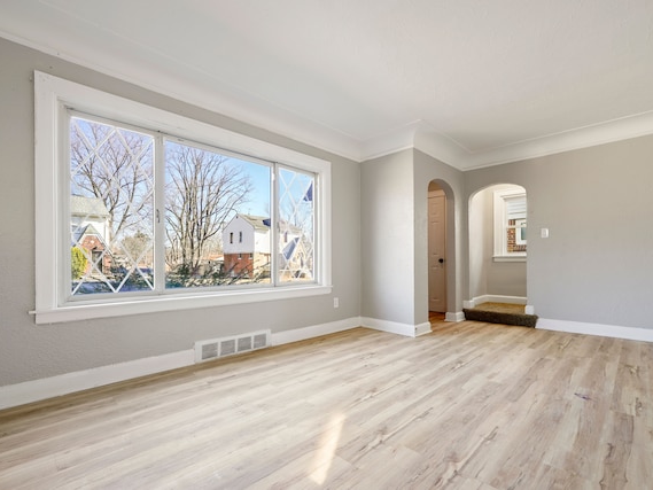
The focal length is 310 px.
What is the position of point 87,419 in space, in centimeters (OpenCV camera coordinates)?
(-141, 103, 183)

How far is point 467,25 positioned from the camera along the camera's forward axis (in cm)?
212

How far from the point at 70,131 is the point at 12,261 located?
1004 mm

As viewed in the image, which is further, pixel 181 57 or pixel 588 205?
pixel 588 205

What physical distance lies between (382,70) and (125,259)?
2.66 meters

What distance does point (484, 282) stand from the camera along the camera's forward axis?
6.03 metres

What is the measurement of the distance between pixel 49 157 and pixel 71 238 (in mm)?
568

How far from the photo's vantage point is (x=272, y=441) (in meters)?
1.64

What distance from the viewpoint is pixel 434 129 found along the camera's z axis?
12.7 ft

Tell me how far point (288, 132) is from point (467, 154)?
289 cm

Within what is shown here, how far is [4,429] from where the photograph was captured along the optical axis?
172 cm

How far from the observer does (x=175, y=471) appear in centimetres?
140

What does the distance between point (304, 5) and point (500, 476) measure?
272 centimetres

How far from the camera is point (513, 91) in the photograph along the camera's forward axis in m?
2.98

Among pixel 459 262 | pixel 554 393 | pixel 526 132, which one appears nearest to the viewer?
pixel 554 393

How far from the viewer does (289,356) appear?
3044 mm

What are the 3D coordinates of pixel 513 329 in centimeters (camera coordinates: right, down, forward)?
(250, 113, 421)

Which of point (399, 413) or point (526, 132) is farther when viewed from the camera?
point (526, 132)

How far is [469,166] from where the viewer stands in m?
4.95

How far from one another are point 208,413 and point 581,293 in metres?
4.52

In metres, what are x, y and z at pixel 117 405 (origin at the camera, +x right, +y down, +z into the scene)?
(-1.35, 1.04, 2.01)

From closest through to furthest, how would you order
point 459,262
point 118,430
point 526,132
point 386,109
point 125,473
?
point 125,473 < point 118,430 < point 386,109 < point 526,132 < point 459,262

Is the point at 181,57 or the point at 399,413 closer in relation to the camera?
the point at 399,413
